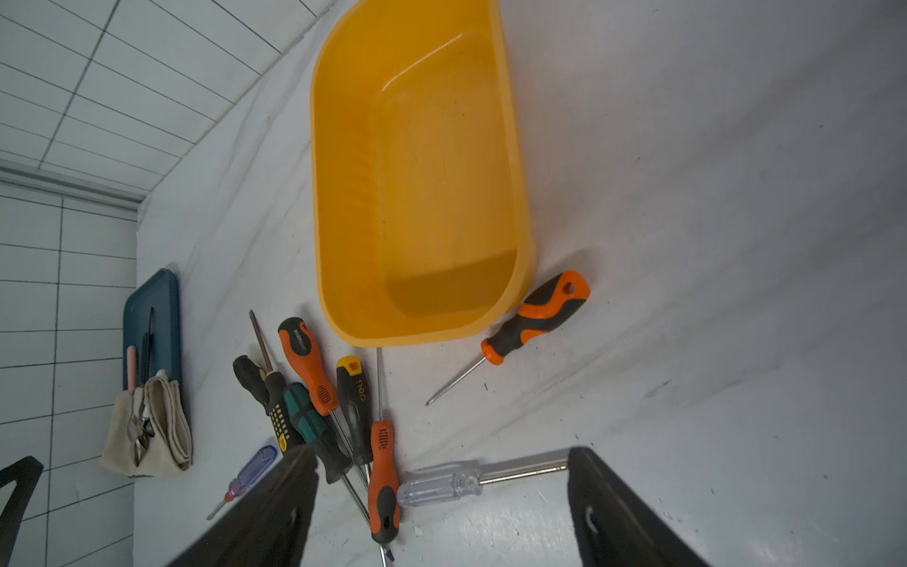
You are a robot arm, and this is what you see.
**Question:** So if I just push forward from here, do I pass within 3 cm of the screwdriver at (549, 305)? (yes/no)
**Answer:** No

**Question:** How far ahead along the tool axis is the screwdriver at (549, 305) from the TCP? In cm, please.
**Answer:** The screwdriver at (549, 305): 10.2 cm.

